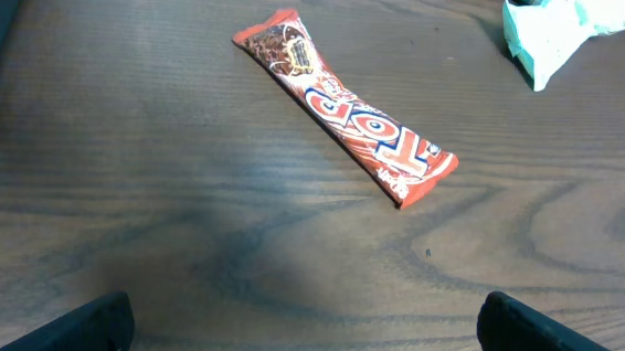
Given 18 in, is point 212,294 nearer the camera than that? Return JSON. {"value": true}
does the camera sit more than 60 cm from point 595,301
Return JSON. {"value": false}
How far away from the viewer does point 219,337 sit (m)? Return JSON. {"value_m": 0.176}
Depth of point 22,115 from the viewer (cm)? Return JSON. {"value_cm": 19.7}
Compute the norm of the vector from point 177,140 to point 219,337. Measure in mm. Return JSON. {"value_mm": 116}
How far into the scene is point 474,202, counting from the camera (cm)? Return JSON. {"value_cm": 26.0}
